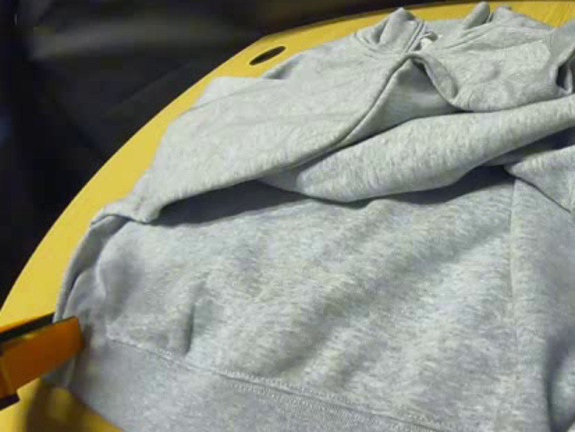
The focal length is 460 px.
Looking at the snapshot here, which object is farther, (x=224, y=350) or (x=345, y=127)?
(x=345, y=127)

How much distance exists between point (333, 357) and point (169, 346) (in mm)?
110

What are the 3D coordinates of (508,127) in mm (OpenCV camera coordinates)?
(99, -51, 190)

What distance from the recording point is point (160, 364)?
9.22 inches

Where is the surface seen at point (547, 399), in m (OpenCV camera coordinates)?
(0.081, 0.068, 0.116)

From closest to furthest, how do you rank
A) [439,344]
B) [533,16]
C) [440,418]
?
[440,418]
[439,344]
[533,16]

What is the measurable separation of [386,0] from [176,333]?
1.899 feet

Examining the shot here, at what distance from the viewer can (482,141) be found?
7.79 inches

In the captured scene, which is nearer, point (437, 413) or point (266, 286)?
point (437, 413)

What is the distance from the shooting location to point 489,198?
0.203m

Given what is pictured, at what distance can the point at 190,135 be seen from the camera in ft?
1.157

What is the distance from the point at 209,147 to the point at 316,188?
105 millimetres

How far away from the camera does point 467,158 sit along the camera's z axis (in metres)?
0.204

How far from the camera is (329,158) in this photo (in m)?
0.249

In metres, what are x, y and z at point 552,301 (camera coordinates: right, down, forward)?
(0.096, 0.035, 0.139)

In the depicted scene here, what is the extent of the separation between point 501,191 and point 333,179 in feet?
0.303

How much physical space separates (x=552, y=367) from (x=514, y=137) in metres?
0.123

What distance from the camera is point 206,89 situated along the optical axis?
48.6cm

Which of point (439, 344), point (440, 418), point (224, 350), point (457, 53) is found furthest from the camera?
point (457, 53)

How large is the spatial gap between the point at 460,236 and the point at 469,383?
0.275 ft

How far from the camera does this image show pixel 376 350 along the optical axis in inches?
6.71

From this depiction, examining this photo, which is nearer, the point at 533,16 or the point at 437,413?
the point at 437,413

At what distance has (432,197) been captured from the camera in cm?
22.3
